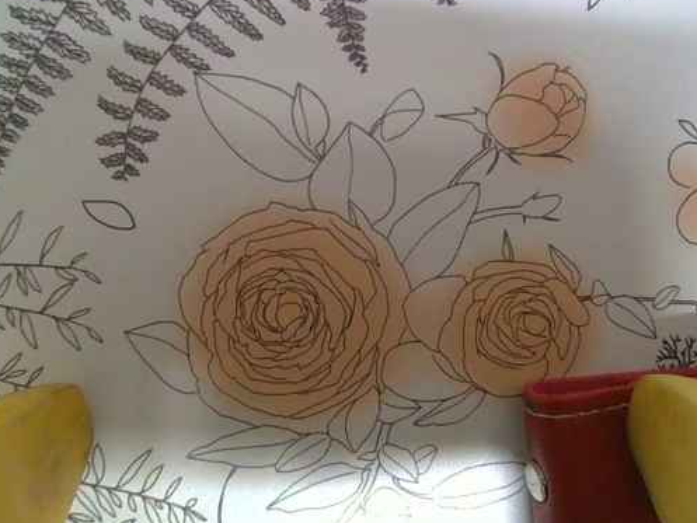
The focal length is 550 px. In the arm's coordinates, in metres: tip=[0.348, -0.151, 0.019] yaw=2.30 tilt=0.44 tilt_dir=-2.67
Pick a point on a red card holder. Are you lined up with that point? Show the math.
Red card holder: pixel (589, 484)
Going straight down, the gripper lands at: (353, 392)
Error right in the image ≈ 0.039 m
Error up in the image ≈ -0.015 m
Image right, in the arm's axes = (cos(yaw), sin(yaw)) = (cos(2.30), sin(2.30)) = (-0.666, 0.746)
Image up, in the arm's axes = (-sin(yaw), cos(yaw)) = (-0.746, -0.666)
Move = error right * image right + error up * image up = 0.039 * (-0.666, 0.746) + (-0.015) * (-0.746, -0.666) = (-0.015, 0.039) m
New position = tip + move = (0.348, -0.151) + (-0.015, 0.039) = (0.333, -0.112) m
Distance to move = sqrt((-0.015)^2 + 0.039^2) = 0.042 m
Lined up (within 0.02 m)? 0.042 >= 0.02, so no
